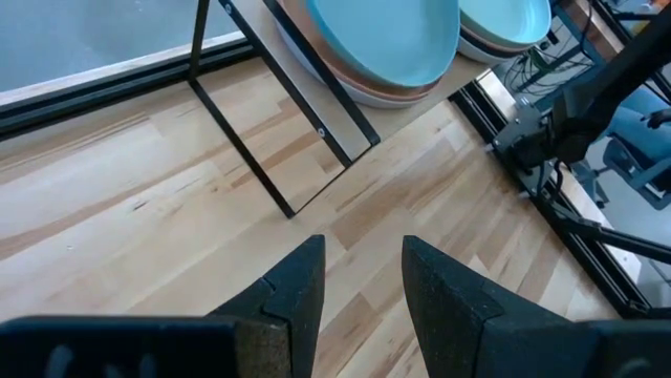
[INFO] sensor-to-pixel (122, 175) distance: 32.9 centimeters.
[INFO] camera range to pixel (327, 276): 38.9 centimeters.
[INFO] camera-to-pixel (457, 62) distance: 39.8 centimeters.
[INFO] straight-line distance pixel (457, 62) to pixel (269, 163): 25.2 centimeters.
